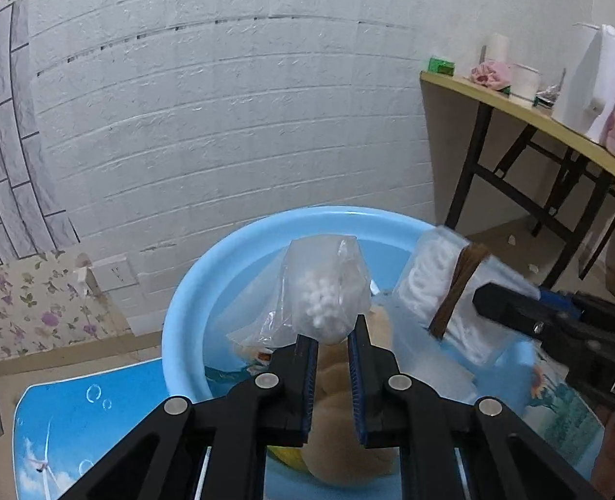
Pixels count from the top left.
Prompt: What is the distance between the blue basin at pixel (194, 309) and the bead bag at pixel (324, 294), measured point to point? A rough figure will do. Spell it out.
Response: Thirteen centimetres.

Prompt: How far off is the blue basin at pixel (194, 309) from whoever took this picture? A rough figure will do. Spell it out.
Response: Twenty centimetres.

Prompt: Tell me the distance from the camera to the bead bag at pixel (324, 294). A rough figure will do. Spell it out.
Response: Ten centimetres.

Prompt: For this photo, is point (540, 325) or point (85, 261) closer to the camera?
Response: Point (540, 325).

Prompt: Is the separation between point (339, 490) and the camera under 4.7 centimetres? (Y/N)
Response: N.

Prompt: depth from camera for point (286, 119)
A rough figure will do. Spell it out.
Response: Sixty centimetres.

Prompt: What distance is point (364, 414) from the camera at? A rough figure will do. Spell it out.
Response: Seven centimetres.

